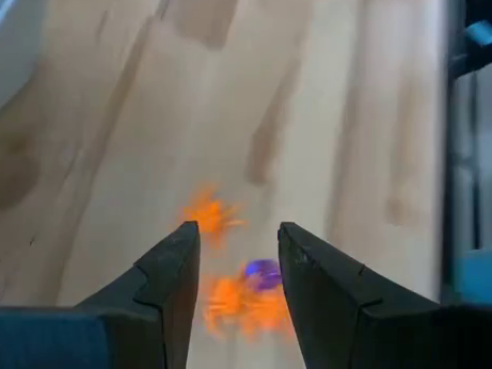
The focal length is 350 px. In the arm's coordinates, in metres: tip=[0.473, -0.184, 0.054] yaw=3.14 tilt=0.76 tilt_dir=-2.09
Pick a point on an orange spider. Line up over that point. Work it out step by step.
Orange spider: pixel (210, 212)
Spot straight below the gripper: (181, 254)
Gap right in the picture ≈ 0.014 m
Gap up in the picture ≈ 0.021 m
Picture right, in the arm's axes = (cos(yaw), sin(yaw)) = (cos(3.14), sin(3.14)) = (-1.000, 0.002)
Picture up, in the arm's axes = (-sin(yaw), cos(yaw)) = (-0.002, -1.000)
Move = gap right × picture right + gap up × picture up = 0.014 × (-1.000, 0.002) + 0.021 × (-0.002, -1.000) = (-0.014, -0.021) m
Target = tip + move = (0.473, -0.184) + (-0.014, -0.021) = (0.459, -0.205) m
Distance to move = √((-0.014)² + (-0.021)²) = 0.025 m
Lined up already (within 0.02 m)? 0.025 ≥ 0.02, so no
